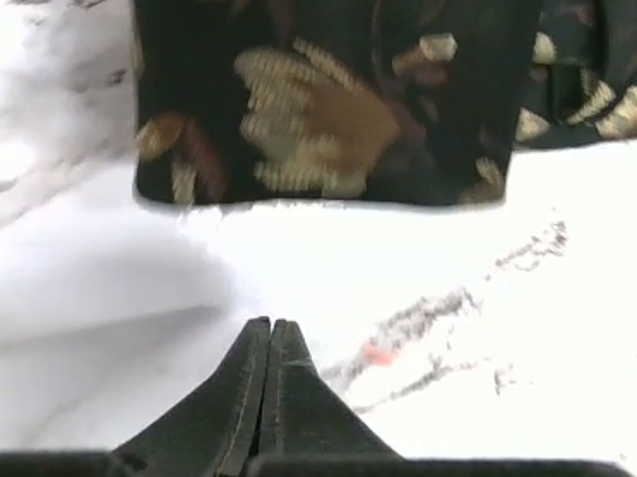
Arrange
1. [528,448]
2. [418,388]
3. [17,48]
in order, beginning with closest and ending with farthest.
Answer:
[17,48]
[418,388]
[528,448]

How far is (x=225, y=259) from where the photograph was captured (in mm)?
162

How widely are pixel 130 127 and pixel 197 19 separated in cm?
4.8

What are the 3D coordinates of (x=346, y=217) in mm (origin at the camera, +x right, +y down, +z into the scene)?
(7, -5, 173)

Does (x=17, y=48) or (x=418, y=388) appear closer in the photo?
(x=17, y=48)

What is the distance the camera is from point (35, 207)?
0.140 meters

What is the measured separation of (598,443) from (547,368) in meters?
0.046

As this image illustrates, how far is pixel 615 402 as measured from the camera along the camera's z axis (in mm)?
237

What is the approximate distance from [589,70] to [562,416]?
11.9cm

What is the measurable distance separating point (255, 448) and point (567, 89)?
131 mm

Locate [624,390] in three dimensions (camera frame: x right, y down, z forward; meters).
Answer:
(0.108, 0.054, 0.238)

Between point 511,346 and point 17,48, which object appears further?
point 511,346

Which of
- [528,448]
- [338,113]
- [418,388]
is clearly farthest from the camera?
[528,448]

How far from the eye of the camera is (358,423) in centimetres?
8.9

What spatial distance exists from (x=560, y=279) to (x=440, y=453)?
0.217 ft

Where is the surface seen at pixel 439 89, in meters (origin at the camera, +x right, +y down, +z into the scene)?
(0.020, -0.025, 0.112)

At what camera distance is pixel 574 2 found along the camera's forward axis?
0.164 metres

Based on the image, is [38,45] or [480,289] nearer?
[38,45]

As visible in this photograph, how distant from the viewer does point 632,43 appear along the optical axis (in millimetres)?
171

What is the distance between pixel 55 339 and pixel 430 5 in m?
0.106

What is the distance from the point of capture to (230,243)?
161 mm

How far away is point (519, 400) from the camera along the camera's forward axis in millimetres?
217

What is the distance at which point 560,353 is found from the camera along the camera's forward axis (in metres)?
0.219
